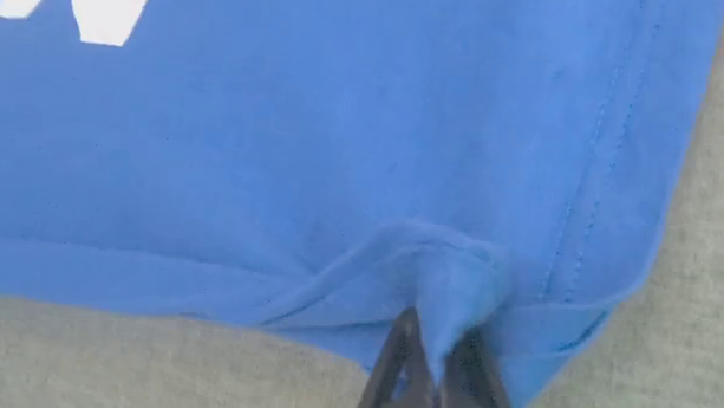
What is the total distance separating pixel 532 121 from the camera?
0.450 feet

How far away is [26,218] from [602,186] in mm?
186

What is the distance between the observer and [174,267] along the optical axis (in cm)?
17.3

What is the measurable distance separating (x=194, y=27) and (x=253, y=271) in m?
0.090

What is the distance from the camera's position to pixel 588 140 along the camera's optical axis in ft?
0.429

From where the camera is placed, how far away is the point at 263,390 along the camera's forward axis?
15.7cm

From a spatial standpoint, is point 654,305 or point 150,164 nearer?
point 654,305

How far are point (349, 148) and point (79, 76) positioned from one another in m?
0.116

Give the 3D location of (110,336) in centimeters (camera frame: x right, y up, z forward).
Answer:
(-8.1, -4.3, 19.1)

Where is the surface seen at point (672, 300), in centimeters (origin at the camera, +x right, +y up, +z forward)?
(6.4, -2.0, 11.4)

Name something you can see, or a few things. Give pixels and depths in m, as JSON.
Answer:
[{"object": "garment", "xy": [317, 85], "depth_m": 0.173}]

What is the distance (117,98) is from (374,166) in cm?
10.2

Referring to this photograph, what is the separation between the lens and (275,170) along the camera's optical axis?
169mm

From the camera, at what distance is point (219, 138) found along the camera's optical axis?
7.14 inches

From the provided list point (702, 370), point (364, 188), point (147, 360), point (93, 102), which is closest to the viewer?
point (702, 370)

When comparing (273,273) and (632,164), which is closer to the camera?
(632,164)

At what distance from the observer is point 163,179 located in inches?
7.26

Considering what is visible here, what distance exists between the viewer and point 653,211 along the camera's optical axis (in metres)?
0.119
